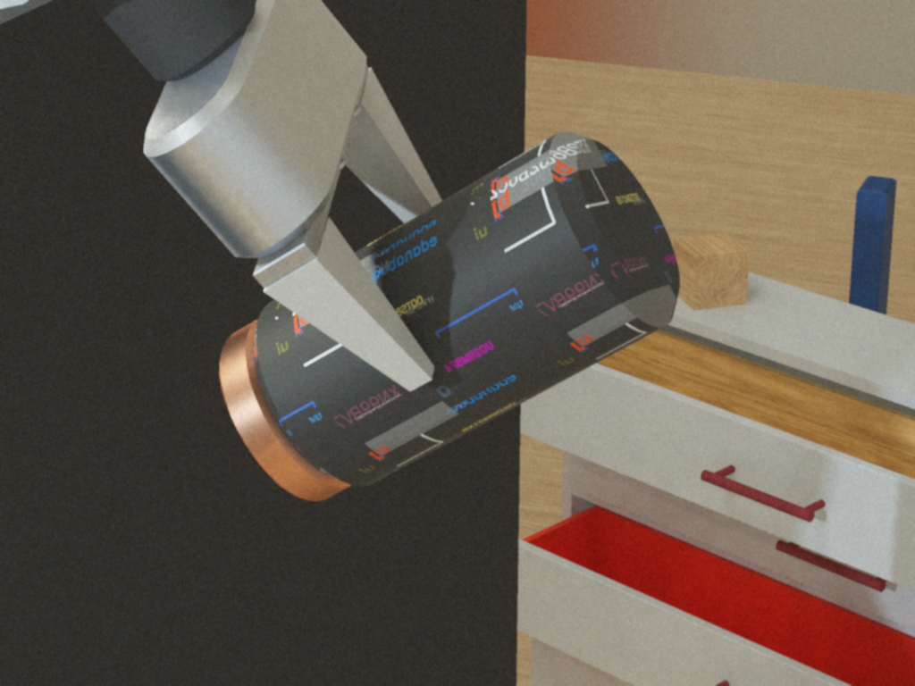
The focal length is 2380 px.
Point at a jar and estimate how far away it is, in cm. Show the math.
Pixel: (474, 307)
Edges: (241, 440), (653, 205)
Apparent size = sqrt((653 - 241)^2 + (440 - 205)^2) = 474 px
Physical size: about 15.5 cm
Depth = focal length * physical size / apparent size = 2380 * 15.5 / 474 = 77.8 cm
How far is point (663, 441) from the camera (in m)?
2.314
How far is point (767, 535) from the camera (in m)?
2.422
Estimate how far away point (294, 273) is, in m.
0.706
